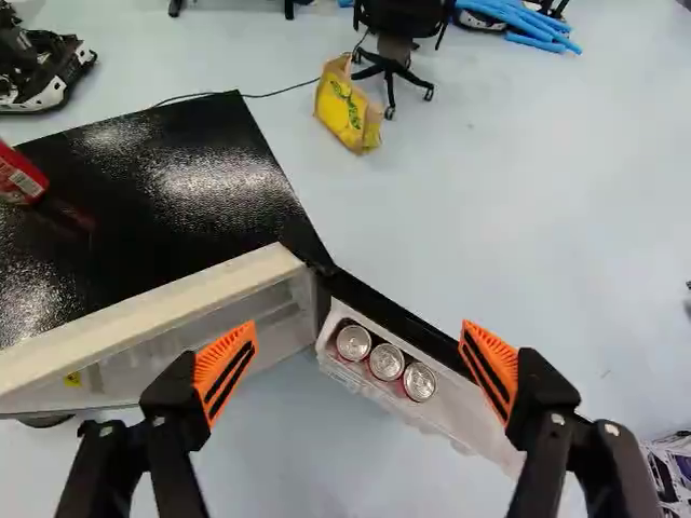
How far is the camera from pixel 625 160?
6.089 feet

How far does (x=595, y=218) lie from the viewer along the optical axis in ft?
5.145

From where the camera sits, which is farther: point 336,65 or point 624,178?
point 624,178

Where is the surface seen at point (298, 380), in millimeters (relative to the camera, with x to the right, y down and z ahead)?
(-231, 431, 1018)

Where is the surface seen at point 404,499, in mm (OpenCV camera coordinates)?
(167, 809, 908)

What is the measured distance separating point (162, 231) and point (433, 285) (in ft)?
3.673

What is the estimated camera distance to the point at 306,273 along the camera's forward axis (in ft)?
1.271

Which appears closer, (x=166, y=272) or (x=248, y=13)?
(x=166, y=272)

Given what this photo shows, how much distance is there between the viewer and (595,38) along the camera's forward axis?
2.681 meters

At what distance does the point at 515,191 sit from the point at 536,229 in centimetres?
27.6

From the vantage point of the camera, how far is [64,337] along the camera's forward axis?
0.943ft

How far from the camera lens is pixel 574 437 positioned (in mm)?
102

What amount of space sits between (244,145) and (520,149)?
195.6cm

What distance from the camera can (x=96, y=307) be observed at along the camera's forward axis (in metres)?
0.307

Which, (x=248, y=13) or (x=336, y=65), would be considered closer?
(x=336, y=65)

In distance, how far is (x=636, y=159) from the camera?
1.885 meters

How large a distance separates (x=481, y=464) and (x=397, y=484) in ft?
1.083
